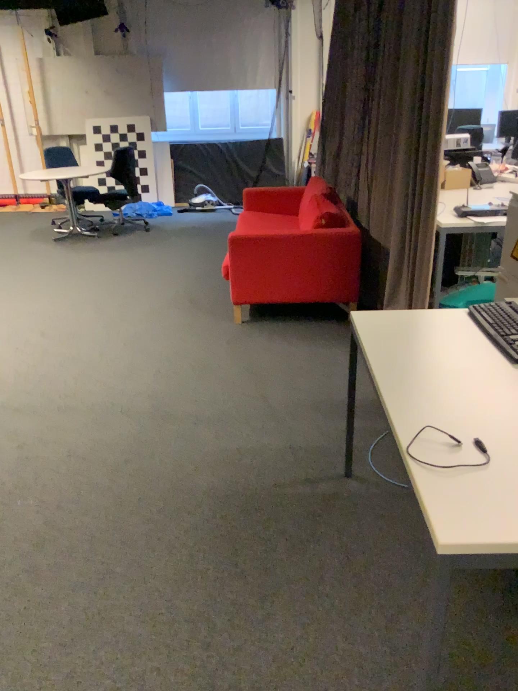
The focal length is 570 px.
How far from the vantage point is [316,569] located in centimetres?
191

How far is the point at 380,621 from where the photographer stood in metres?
1.72

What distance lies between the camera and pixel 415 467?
123 centimetres

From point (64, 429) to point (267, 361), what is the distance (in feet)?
3.99

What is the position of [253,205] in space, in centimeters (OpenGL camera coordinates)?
(-4, 111, -477)

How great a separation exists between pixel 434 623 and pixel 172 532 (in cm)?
120

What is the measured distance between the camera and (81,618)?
5.78 ft

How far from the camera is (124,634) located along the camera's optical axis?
5.59 feet

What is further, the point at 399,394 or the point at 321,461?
the point at 321,461

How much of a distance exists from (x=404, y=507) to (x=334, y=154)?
9.11 feet

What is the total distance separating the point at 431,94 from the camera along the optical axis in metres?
2.83

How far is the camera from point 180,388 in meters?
3.13

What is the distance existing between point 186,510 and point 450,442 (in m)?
1.23

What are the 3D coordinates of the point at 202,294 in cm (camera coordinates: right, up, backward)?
(-45, 36, -466)

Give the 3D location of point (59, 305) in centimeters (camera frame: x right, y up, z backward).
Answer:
(-155, 26, -445)

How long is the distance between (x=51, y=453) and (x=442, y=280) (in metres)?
2.87

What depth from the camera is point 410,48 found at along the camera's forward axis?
3.35 meters

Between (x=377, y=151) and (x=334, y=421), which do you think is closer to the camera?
(x=334, y=421)

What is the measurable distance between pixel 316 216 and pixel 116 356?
5.91ft

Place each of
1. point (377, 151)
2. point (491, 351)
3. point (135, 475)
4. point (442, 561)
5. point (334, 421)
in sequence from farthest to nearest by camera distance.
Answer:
point (377, 151) → point (334, 421) → point (135, 475) → point (491, 351) → point (442, 561)

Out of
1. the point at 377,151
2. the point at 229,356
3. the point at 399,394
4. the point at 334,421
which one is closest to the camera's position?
the point at 399,394

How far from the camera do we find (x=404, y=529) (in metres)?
2.07
